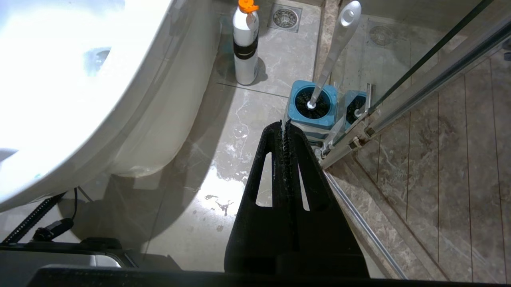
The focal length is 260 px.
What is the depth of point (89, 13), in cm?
47.2
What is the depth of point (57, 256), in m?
0.41
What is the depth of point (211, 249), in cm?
62.9
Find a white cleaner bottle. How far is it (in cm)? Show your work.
Location: (245, 44)
Edge pixels: (233, 43), (258, 42)
Size in the image = √((258 - 233)² + (43 - 42)²) = 25 px
Actual size ≈ 6.0 cm
Depth = focal length · actual size / size in the image = 260 · 6.0 / 25 = 62.4 cm
